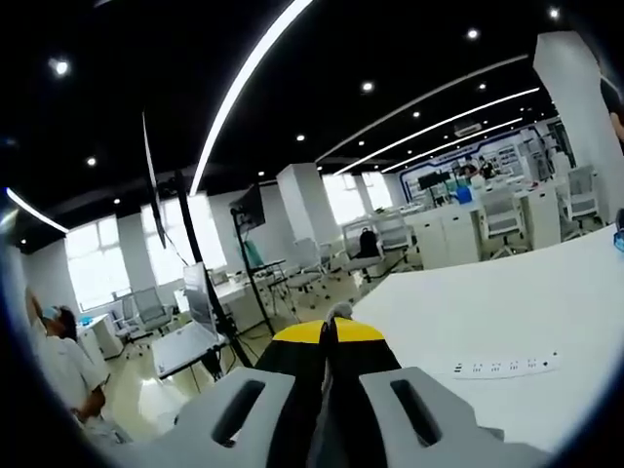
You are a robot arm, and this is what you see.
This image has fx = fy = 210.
What is the depth value of the surface at (394, 244)?
(1) 153 cm
(2) 281 cm
(2)
depth from camera for the surface at (212, 256)
(1) 198 cm
(2) 283 cm
(3) 404 cm
(4) 138 cm
(3)
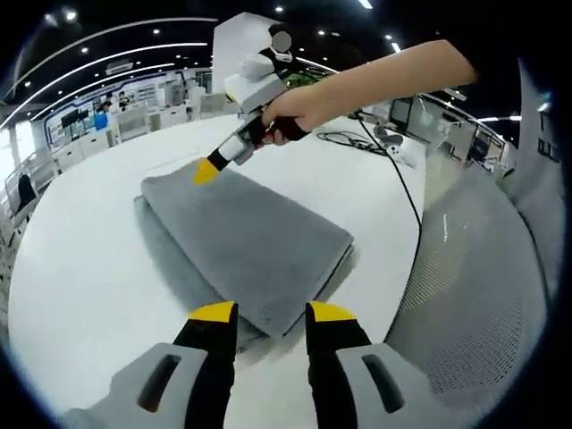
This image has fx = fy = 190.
What is the depth value of the surface at (346, 214)?
(1) 15 cm
(2) 30 cm
(2)
depth from camera for the surface at (299, 216)
(1) 54 cm
(2) 26 cm
(2)
